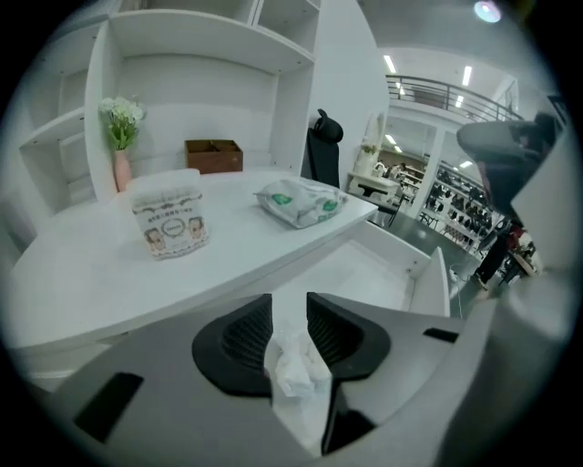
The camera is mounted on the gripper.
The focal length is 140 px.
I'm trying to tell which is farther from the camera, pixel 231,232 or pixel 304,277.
Pixel 304,277
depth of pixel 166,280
About 95 mm
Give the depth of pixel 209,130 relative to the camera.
About 442 mm
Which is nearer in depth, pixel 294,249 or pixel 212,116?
Pixel 294,249
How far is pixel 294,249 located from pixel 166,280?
About 137 mm
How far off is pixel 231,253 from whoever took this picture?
About 141 mm
